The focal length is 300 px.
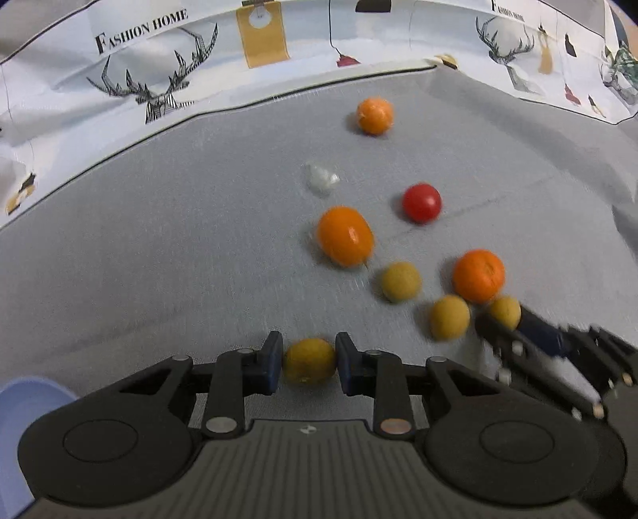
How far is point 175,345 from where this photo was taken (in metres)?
0.17

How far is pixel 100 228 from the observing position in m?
0.22

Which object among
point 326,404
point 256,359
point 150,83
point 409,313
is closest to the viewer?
point 256,359

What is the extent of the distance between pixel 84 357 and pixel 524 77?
2.628 ft

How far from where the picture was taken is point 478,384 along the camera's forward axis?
0.249 feet

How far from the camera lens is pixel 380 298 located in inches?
7.53

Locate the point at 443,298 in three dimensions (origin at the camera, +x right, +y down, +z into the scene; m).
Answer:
(0.084, 0.020, 0.174)

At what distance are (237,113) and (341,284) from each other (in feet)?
0.73

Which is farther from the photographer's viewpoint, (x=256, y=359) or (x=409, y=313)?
(x=409, y=313)

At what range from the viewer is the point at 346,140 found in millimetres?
267

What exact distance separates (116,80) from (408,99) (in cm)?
38.5

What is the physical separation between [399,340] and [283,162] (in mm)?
176

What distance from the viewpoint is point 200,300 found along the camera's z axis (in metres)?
0.19

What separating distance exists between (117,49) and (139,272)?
0.31m

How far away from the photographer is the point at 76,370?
15.9 centimetres

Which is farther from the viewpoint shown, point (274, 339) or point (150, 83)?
point (150, 83)

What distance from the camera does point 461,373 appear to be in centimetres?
8.3

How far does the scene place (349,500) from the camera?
1.54 inches

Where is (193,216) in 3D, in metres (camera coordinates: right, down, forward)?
(-0.094, -0.041, 0.223)

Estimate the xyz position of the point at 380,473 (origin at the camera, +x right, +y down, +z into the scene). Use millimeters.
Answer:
(13, 39, 45)

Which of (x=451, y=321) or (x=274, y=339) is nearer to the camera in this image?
(x=274, y=339)

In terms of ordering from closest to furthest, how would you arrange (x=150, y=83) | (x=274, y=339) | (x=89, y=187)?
(x=274, y=339)
(x=89, y=187)
(x=150, y=83)

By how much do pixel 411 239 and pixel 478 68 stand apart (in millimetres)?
435
